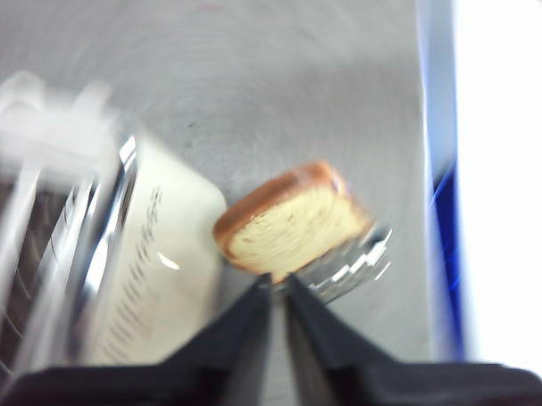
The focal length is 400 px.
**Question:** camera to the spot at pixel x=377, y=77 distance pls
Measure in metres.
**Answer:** 0.422 metres

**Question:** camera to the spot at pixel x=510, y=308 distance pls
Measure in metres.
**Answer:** 0.334 metres

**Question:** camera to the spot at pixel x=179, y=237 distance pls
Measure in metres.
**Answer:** 0.326 metres

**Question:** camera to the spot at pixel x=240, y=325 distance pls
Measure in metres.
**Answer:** 0.094 metres

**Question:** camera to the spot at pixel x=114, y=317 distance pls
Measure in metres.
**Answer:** 0.264 metres

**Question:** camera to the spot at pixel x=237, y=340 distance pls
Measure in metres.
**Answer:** 0.087 metres

